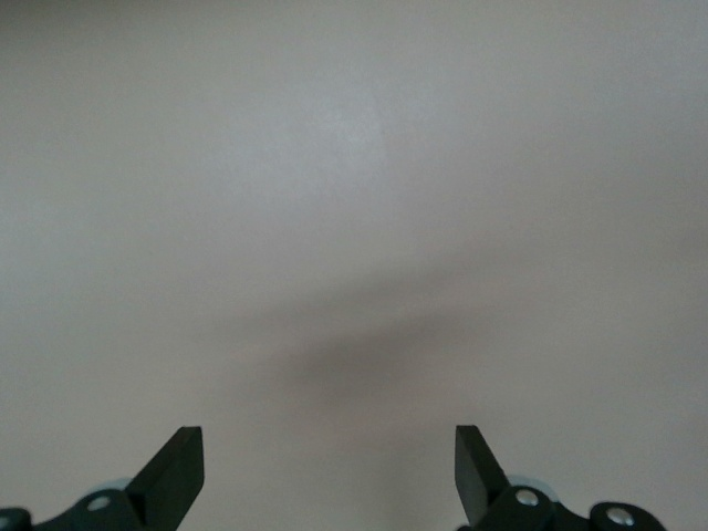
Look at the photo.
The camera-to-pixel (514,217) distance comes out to 20.9 inches.
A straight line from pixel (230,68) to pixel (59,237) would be 11.7 inches long.
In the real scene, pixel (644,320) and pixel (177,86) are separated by 25.7 inches, point to point.
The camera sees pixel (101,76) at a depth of 19.5 inches.
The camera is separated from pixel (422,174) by 20.5 inches.
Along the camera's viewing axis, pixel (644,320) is 21.9 inches out.
